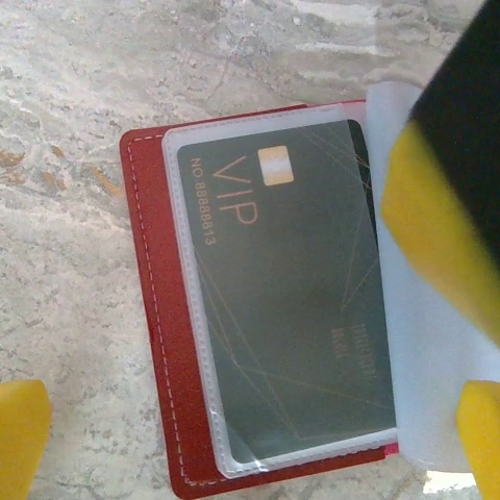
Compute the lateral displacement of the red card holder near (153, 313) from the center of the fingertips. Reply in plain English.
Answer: 0.029 metres to the left.
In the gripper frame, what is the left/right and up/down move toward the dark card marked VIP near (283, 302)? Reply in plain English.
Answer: About 0.009 metres to the right and 0.010 metres up.
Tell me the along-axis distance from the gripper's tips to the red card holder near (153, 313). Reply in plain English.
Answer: Looks like 0.031 metres.
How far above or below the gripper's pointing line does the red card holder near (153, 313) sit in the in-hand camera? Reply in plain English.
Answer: Moving 0.004 metres up aligns it.
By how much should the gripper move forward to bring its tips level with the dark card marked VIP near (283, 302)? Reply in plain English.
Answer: About 0.027 metres.
